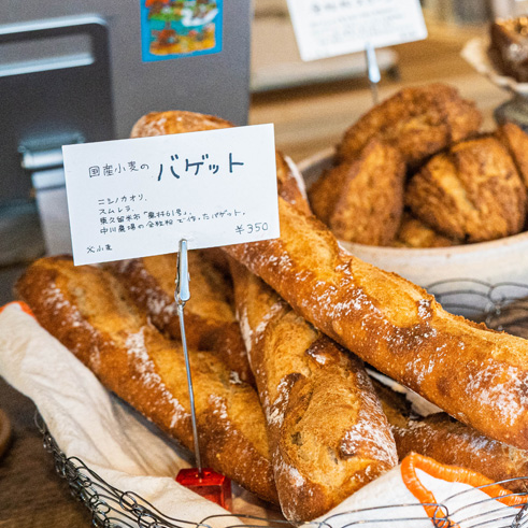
<question>The paper price tag at (170, 193) — real length (inches)?</question>
<answer>4.3</answer>
<question>What's the overall length of the metal sign stand at (196, 474) (inches)?</question>
<answer>5.7</answer>
<question>Give me the depth of the white ceramic bowl at (503, 252). In inches, please.</question>
<answer>32.7</answer>
